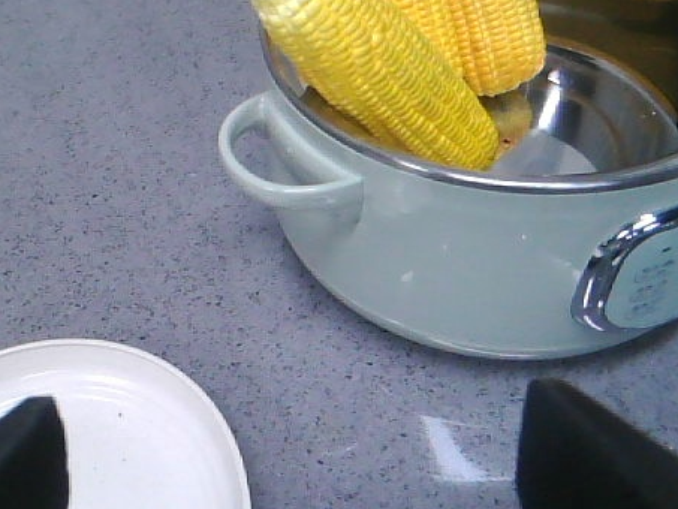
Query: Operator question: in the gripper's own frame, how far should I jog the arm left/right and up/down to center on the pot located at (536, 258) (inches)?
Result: 3.8 to the right, 1.5 down
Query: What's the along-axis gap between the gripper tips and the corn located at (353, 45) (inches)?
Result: 7.7
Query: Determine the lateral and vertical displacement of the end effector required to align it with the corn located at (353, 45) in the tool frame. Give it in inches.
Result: 1.0 to the right, 1.6 up
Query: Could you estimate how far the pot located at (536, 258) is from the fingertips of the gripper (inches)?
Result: 7.7
